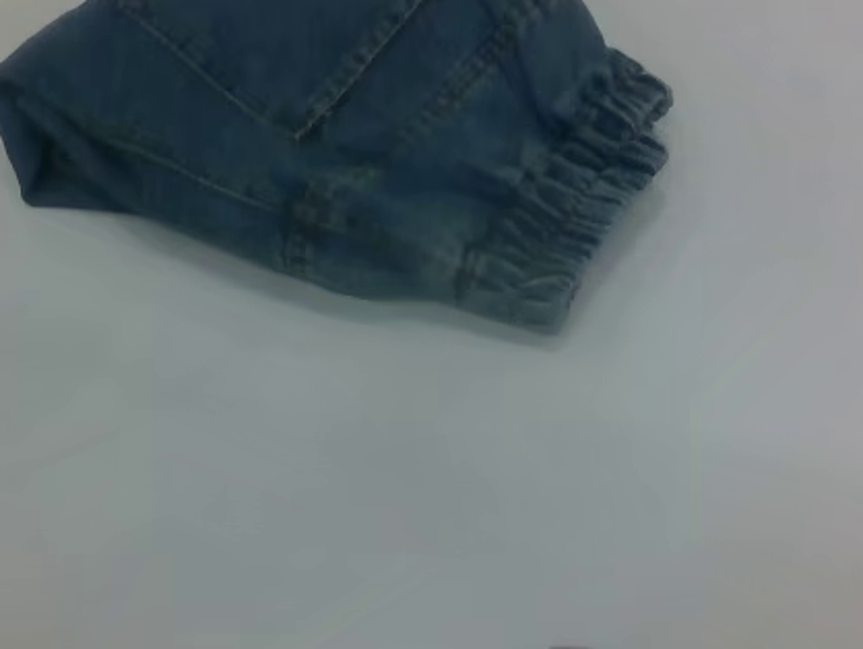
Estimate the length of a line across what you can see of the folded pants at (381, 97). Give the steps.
Actual size ≈ 27.2 cm
Endpoints: (71, 9), (654, 176)
Size in the image = √((654 − 71)² + (176 − 9)²) = 606 px
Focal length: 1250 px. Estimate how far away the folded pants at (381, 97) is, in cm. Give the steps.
Depth = focal length × actual size ÷ size in the image = 1250 × 27.2 ÷ 606 = 56.1 cm
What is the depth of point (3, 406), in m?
0.519
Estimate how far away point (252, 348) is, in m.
0.522
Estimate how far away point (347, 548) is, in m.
0.466
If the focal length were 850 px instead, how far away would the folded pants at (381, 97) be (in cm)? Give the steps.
Depth = focal length × actual size ÷ size in the image = 850 × 27.2 ÷ 606 = 38.2 cm
